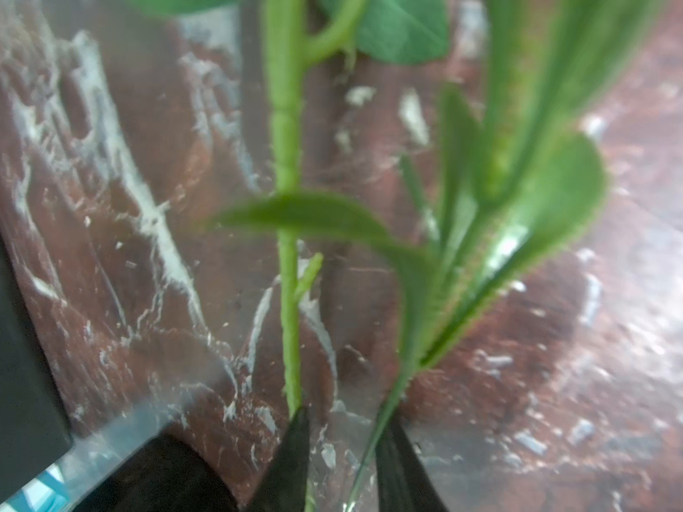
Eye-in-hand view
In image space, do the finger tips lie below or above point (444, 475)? Above.
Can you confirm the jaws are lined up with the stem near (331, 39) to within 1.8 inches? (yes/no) No.
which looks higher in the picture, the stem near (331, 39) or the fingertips The stem near (331, 39).
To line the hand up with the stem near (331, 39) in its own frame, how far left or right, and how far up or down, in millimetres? 3 millimetres to the left, 100 millimetres up.
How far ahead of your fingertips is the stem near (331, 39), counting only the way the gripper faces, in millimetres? Around 17 millimetres.
